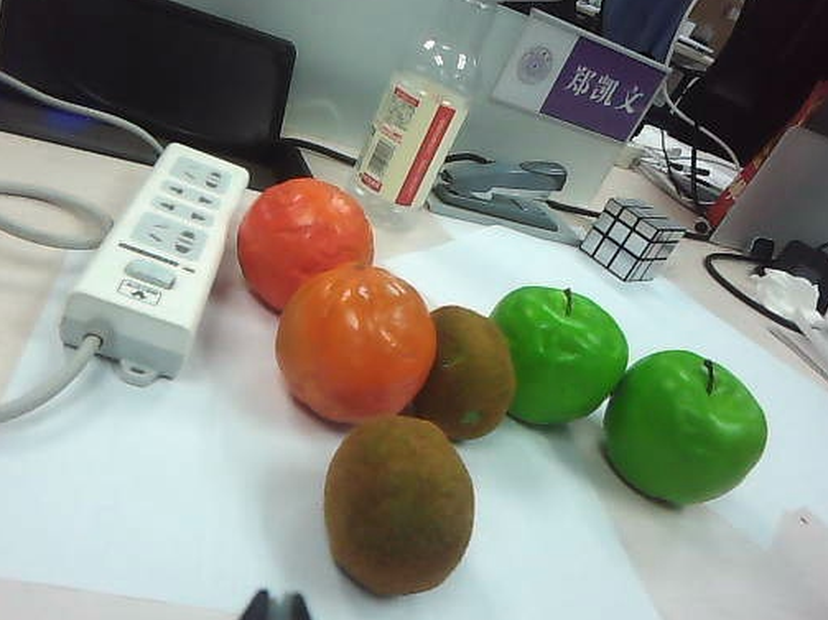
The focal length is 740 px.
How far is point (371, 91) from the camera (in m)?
0.698
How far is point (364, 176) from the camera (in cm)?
58.0
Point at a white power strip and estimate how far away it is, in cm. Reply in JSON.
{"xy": [142, 291], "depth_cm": 33.5}
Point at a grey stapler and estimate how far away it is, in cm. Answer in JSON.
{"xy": [489, 193], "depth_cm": 69.5}
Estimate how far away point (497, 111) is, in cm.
74.1
